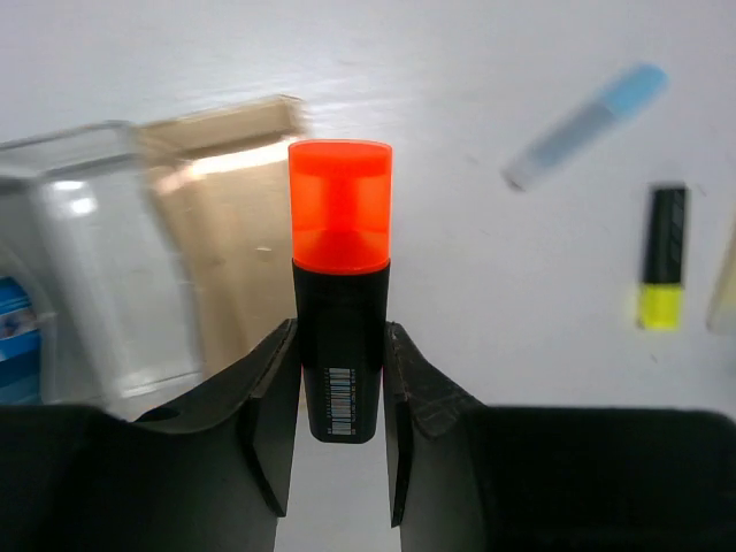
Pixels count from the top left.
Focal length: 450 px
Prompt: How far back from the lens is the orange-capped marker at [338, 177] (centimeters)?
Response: 11.0

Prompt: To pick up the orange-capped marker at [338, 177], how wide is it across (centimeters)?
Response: 2.6

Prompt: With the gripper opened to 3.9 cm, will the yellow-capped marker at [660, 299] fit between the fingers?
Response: Yep

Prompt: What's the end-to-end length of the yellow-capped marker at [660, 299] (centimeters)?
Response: 10.3

